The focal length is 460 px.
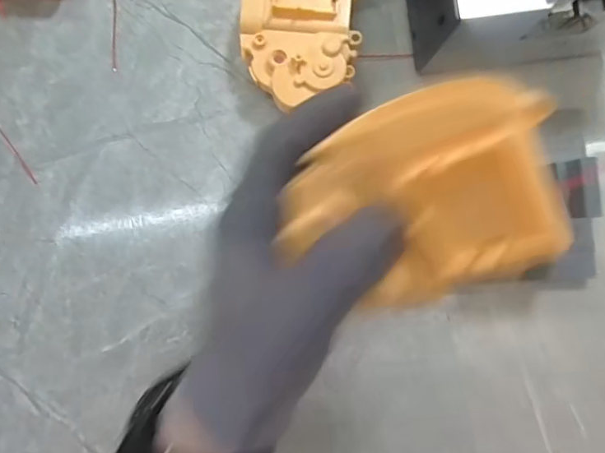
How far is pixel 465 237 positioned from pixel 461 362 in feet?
0.576

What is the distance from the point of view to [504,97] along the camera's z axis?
0.477 feet

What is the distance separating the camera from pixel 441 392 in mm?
313

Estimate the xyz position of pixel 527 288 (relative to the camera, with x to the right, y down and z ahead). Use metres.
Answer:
(0.143, 0.039, 0.313)

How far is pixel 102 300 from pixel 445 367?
230mm

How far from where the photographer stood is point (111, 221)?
1.000 ft

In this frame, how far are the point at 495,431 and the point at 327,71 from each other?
0.824 feet

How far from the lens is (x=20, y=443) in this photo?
300 mm

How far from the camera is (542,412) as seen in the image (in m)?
0.315

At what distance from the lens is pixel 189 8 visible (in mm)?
311

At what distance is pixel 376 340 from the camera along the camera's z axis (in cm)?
31.0

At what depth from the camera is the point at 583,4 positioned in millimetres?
248

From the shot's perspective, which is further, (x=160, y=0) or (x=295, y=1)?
(x=160, y=0)

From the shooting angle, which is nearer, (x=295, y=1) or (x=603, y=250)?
(x=295, y=1)

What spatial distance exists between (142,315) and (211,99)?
0.504ft

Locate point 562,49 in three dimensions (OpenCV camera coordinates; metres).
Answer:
(0.160, -0.110, 0.295)

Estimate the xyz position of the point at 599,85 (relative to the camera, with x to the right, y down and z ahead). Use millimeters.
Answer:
(195, -94, 319)

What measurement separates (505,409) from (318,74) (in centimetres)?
24.3

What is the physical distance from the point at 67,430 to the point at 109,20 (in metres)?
0.279

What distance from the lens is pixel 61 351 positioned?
0.994 feet
